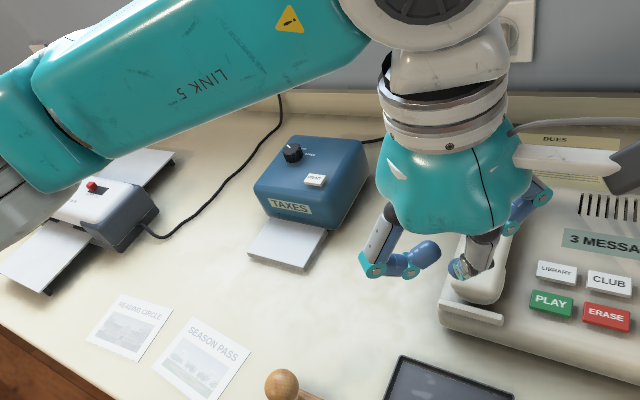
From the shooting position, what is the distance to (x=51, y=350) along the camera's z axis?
1.918ft

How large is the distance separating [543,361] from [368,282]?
198mm

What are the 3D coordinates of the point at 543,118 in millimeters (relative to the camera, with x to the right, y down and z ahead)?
(324, -118, 603)

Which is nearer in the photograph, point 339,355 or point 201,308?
point 339,355

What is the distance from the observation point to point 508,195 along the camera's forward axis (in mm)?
211

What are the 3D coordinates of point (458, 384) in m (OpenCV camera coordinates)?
(0.132, 0.176, 0.398)

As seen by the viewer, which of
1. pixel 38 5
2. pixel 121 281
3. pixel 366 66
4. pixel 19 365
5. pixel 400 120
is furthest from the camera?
pixel 19 365

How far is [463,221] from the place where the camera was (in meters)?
0.208

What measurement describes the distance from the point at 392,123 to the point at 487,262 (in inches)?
4.11

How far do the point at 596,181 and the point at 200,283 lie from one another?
0.537m

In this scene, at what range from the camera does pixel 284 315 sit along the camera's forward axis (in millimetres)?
513

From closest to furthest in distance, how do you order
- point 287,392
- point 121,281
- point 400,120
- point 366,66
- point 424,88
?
1. point 424,88
2. point 400,120
3. point 287,392
4. point 121,281
5. point 366,66

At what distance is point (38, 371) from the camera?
1.620m

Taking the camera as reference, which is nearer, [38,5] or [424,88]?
[424,88]

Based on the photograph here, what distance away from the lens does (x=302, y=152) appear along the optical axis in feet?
1.989

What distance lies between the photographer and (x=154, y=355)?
528mm

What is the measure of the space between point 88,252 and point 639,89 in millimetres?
861

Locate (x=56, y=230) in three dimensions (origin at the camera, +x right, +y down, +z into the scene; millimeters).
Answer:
(-469, 54, 740)

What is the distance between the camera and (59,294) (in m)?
0.663

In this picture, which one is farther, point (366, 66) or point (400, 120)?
point (366, 66)

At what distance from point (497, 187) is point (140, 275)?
0.578 m

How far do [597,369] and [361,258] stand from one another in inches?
10.14

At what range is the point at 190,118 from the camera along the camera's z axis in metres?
0.204
